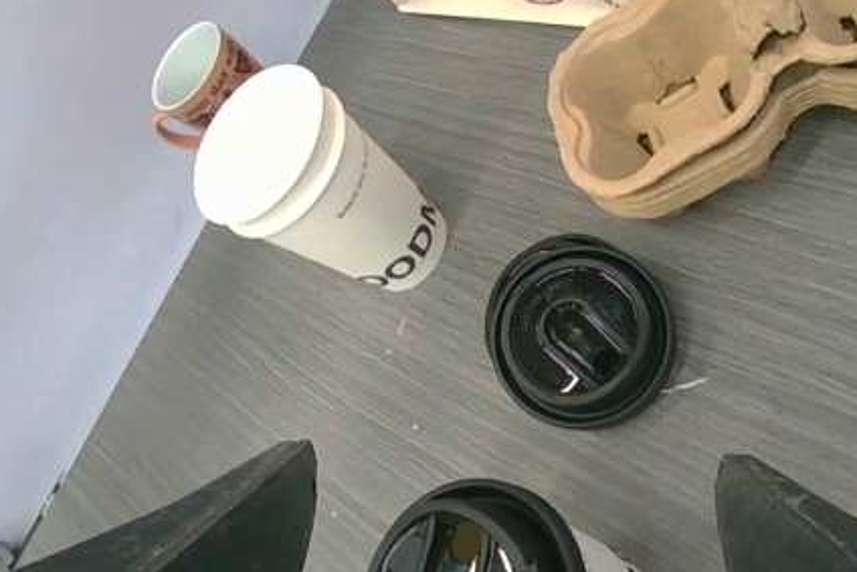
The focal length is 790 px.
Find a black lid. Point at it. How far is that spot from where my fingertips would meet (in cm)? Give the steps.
Where the fingertips would meet: at (511, 474), depth ≈ 14.9 cm
Black lid: at (579, 328), depth ≈ 37.2 cm
Ahead = object depth - fingertip depth = 37.2 - 14.9 = 22.3 cm
Right of the fingertips ≈ 2.7 cm
Down from the fingertips ≈ -4.2 cm
Straight-line distance = sqrt(ahead^2 + right^2 + down^2) = sqrt(22.3^2 + 2.7^2 + (-4.2)^2) = 22.9 cm
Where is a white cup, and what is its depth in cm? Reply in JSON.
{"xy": [292, 176], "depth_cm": 37.5}
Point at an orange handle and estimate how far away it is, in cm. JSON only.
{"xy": [170, 136], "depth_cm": 58.5}
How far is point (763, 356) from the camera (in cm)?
36.6
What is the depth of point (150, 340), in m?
0.615
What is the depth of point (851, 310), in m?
0.351
